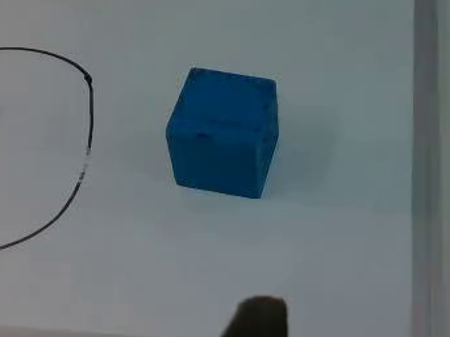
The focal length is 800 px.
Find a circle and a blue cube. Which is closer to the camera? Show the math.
Circle: pixel (0, 117), depth ≈ 50.1 cm
Blue cube: pixel (223, 130), depth ≈ 42.5 cm
Compare the depths: 42.5 < 50.1
Answer: blue cube
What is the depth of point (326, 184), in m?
0.467
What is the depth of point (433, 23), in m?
0.556
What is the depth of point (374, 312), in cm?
41.5
